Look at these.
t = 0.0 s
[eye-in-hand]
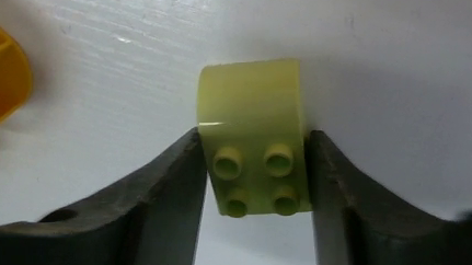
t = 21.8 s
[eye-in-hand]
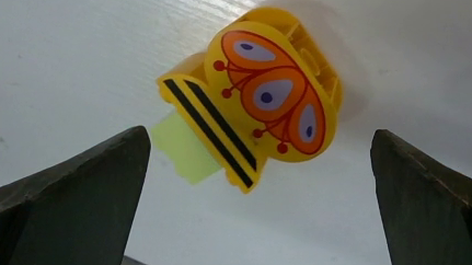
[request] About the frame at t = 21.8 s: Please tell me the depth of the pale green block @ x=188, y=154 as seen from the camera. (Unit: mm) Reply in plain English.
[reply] That's 190 millimetres.
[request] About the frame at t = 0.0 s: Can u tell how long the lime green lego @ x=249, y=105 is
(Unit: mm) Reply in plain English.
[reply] It's 50 millimetres long.
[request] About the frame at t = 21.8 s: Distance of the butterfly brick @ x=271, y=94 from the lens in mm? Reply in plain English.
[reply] 170 millimetres, roughly.
